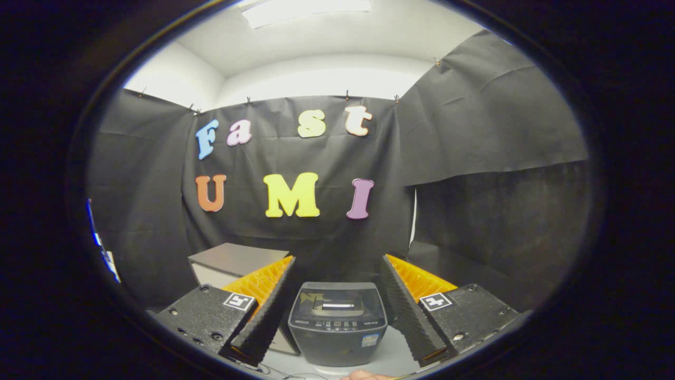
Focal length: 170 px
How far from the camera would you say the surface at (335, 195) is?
Approximately 39.8 in.

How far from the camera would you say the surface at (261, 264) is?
Approximately 20.8 in.

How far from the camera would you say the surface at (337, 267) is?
Approximately 41.0 in.

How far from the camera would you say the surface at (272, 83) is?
Approximately 38.8 in.

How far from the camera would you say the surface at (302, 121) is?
Approximately 38.4 in.

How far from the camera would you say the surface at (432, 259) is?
Approximately 29.9 in.

